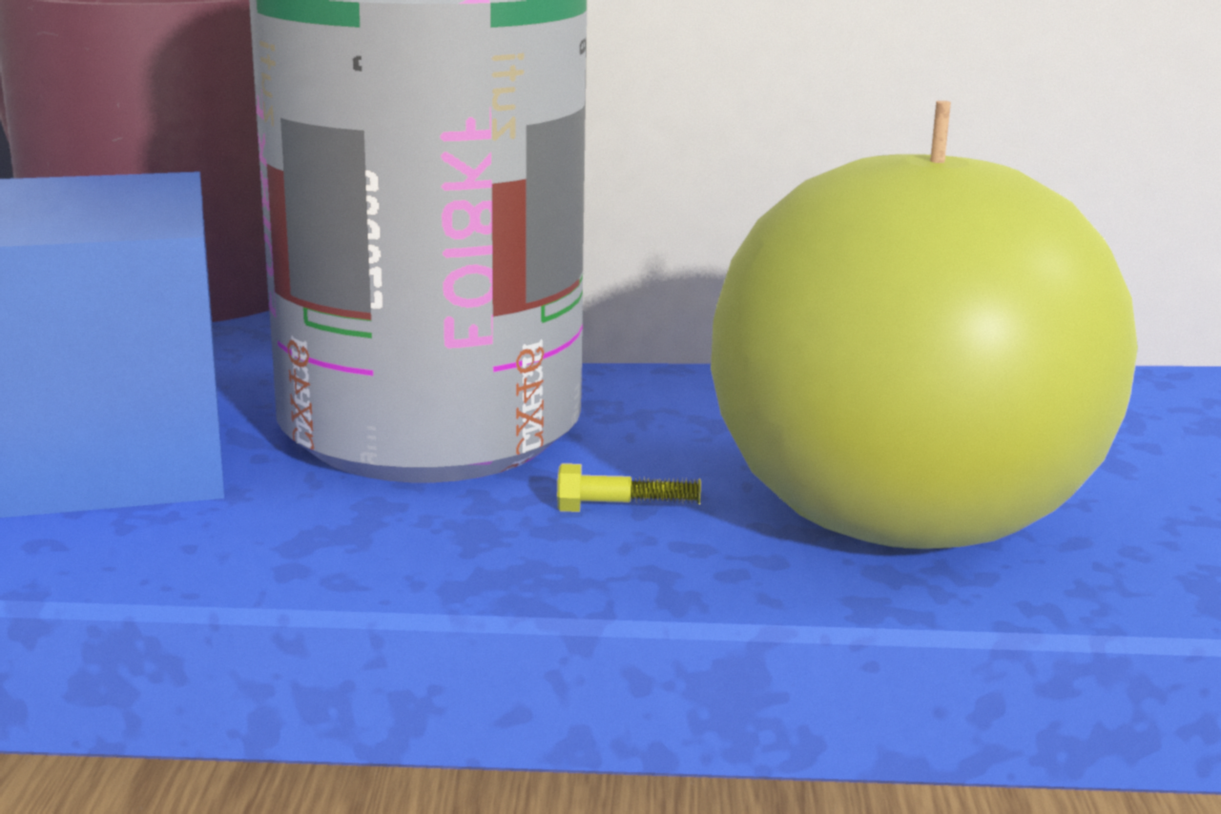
Q: Can you tell how far the bolt at column 617, row 489 is from the camera? Tell me briefly.
A: 286 mm or so.
Q: Estimate the camera's range to the spot at pixel column 211, row 796. Tell me briefly.
A: Roughly 1568 mm.
Q: Identify the one closer to the camera: the spot at pixel column 667, row 680 or the spot at pixel column 189, row 50. Answer in a sentence.
A: The spot at pixel column 667, row 680 is nearer.
Q: Taking 600 mm as the threshold, is the spot at pixel column 760, row 459 beyond it from the camera?
A: nope
Q: Can you tell how far the spot at pixel column 278, row 294 is from the camera? Answer in a sentence.
A: It's 294 mm away.
